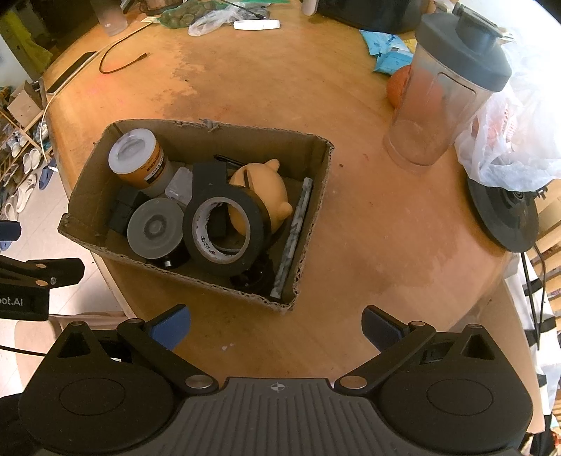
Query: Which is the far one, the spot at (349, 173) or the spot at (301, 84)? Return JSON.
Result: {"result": "spot at (301, 84)"}
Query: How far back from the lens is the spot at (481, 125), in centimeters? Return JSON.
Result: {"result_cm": 20.1}
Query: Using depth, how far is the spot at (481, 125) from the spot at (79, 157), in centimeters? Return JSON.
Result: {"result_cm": 53.8}
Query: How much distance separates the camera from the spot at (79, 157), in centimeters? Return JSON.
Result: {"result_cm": 30.5}
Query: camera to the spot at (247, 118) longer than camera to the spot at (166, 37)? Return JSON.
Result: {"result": false}
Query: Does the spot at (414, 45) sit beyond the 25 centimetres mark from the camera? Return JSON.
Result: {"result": true}
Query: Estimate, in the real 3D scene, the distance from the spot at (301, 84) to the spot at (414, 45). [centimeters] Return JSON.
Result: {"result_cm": 26.2}
